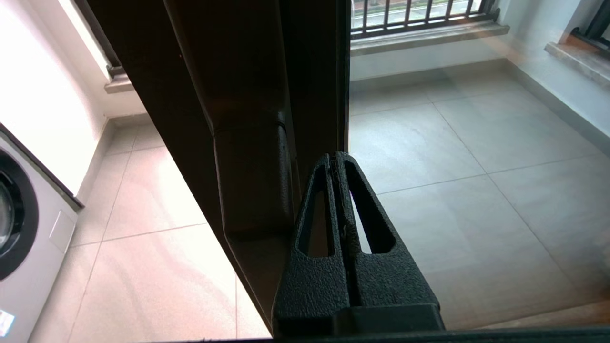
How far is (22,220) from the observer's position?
3.345ft

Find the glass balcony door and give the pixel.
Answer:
(248, 143)

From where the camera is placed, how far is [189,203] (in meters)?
1.34

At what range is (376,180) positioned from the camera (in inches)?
56.79
